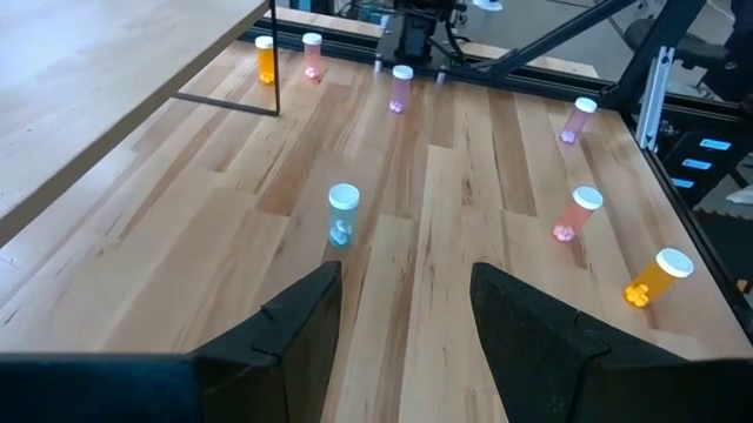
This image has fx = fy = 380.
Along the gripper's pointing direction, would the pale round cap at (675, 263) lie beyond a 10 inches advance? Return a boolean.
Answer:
False
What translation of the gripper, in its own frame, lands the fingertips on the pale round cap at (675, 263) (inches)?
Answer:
9.6 inches to the right; 3.7 inches down; 7.6 inches forward.
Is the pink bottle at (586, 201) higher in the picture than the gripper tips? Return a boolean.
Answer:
True.
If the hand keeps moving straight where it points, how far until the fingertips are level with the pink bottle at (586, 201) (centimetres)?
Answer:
25.7 centimetres.
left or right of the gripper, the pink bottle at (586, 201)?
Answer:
Right.
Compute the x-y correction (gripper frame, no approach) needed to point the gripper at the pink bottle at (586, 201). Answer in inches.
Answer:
7.5 inches to the right; 2.3 inches down.
